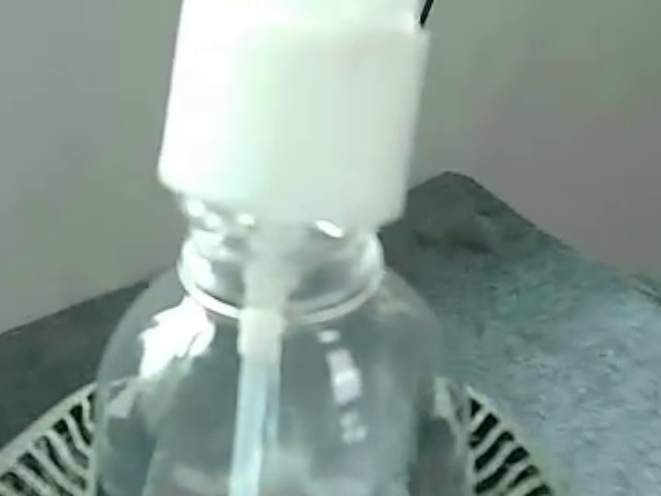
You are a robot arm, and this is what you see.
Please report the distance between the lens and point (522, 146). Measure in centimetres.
Roughly 59.2 centimetres

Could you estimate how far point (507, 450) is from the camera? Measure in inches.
Roughly 4.2 inches

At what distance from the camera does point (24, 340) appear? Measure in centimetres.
Roughly 41.3 centimetres

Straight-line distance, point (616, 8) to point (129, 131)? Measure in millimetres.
Roughly 354 millimetres

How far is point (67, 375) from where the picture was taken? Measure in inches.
Roughly 15.4 inches

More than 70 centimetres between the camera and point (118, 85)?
No

